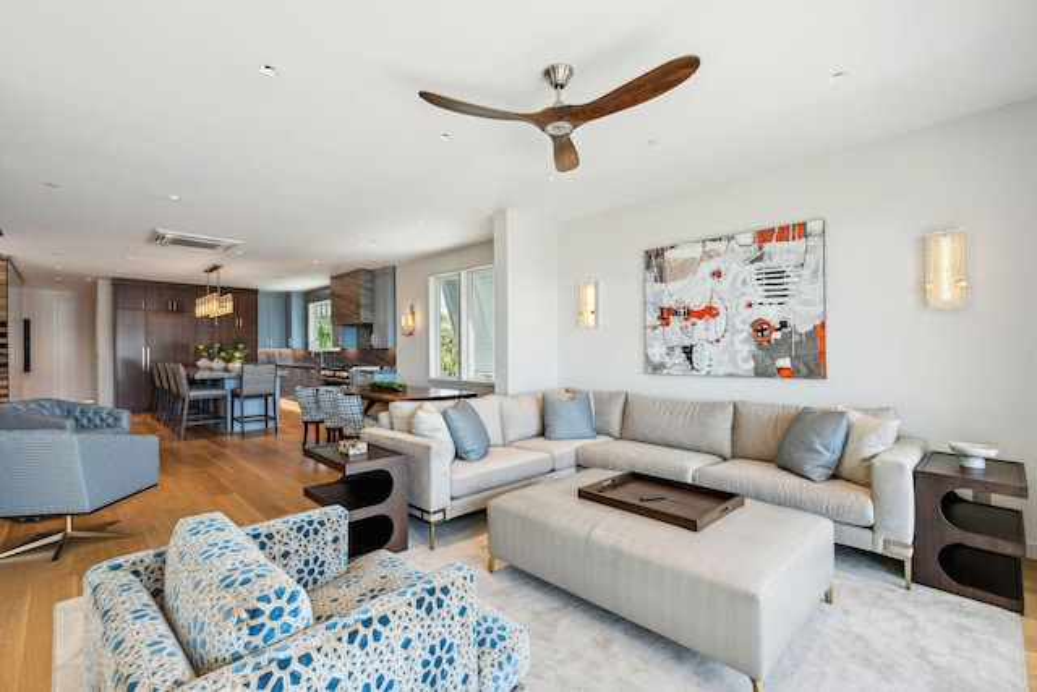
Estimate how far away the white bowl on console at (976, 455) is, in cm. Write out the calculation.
Endpoints: (948, 445), (999, 453)
Real size ≈ 28.1 cm
Size in the image = √((999 − 948)² + (453 − 445)²) = 52 px
Focal length ≈ 490 px
Distance = focal length × real size / size in the image = 490 × 28.1 / 52 = 264.8 cm
